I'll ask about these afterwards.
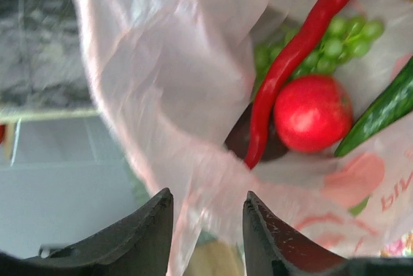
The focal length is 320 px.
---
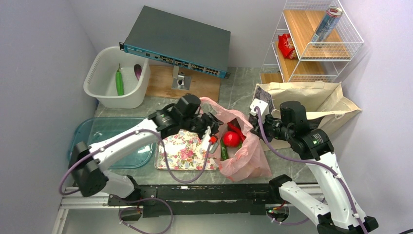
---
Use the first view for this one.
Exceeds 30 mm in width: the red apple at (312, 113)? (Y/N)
Y.

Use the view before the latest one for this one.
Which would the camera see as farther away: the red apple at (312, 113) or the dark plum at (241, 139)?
dark plum

